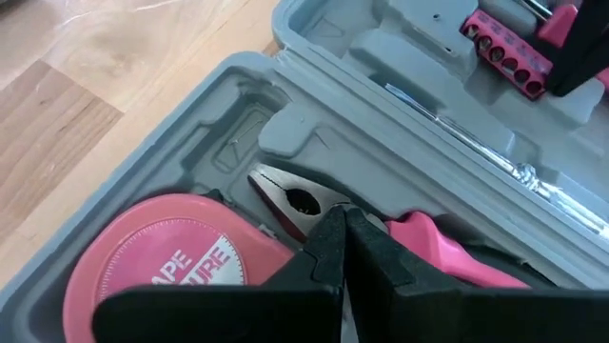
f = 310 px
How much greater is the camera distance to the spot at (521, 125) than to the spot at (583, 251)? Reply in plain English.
The extra depth of the spot at (521, 125) over the spot at (583, 251) is 3.4 centimetres.

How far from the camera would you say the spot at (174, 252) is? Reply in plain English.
The spot at (174, 252) is at a depth of 8.7 centimetres.

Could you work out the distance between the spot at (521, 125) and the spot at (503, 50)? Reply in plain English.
Between the spot at (521, 125) and the spot at (503, 50), the distance is 3.4 centimetres.

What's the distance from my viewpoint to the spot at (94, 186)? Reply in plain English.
Relative to the camera, the spot at (94, 186) sits at a depth of 12.2 centimetres.

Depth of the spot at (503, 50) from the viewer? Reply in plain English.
The spot at (503, 50) is at a depth of 13.6 centimetres.

